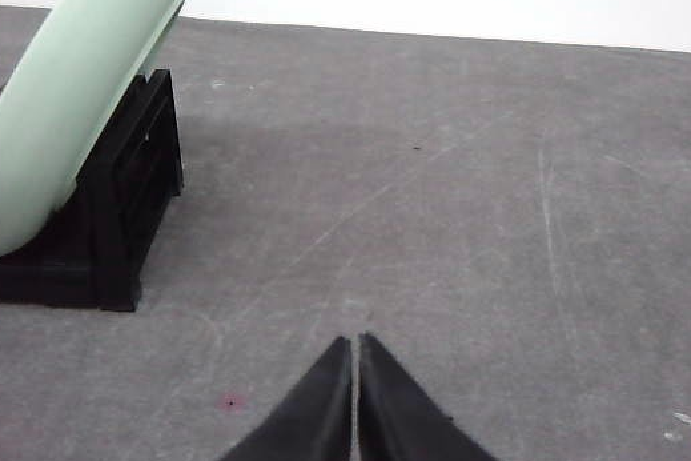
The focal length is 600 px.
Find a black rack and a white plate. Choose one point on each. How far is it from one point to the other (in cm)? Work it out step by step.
Black rack: pixel (85, 259), depth ≈ 28.2 cm
White plate: pixel (97, 39), depth ≈ 20.9 cm
Gap across the image ≈ 8.9 cm
Depth gap = 28.2 - 20.9 = 7.3 cm
Straight-line distance = sqrt(gap across the image^2 + depth gap^2) = sqrt(8.9^2 + 7.3^2) = 11.5 cm
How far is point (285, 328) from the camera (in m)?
0.289
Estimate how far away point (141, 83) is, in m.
0.317
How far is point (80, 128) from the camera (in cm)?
22.0
